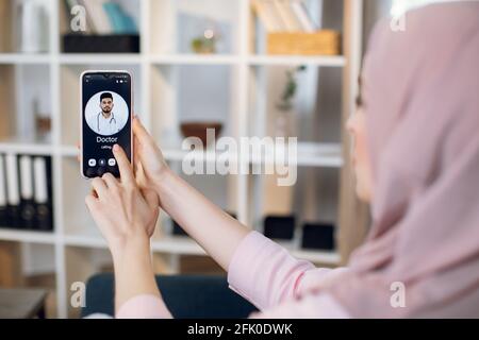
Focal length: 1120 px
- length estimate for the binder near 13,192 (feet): 1
